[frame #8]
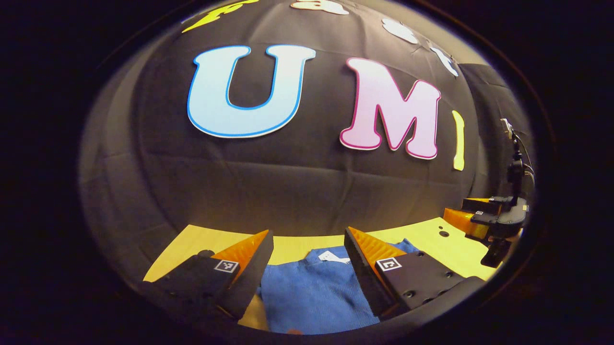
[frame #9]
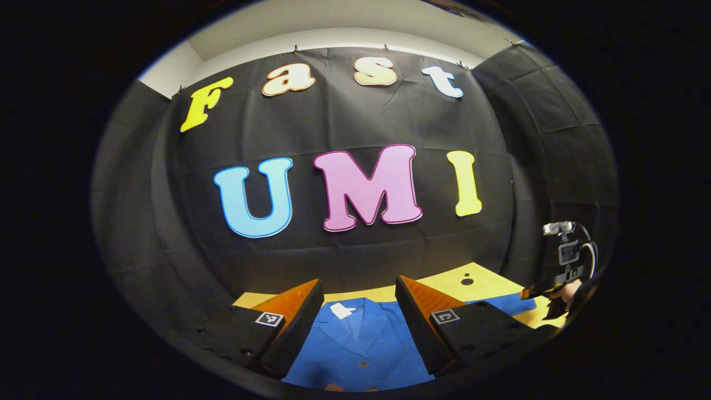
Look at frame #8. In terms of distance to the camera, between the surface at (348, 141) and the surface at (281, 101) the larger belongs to the surface at (348, 141).
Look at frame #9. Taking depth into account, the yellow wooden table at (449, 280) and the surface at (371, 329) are 395 mm apart.
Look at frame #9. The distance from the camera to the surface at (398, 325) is 407 mm.
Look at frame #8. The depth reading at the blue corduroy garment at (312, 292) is 228 mm.
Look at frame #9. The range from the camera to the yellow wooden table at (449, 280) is 588 mm.
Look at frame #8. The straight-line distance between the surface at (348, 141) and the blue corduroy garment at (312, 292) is 403 mm.
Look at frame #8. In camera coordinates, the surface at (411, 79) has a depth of 301 mm.
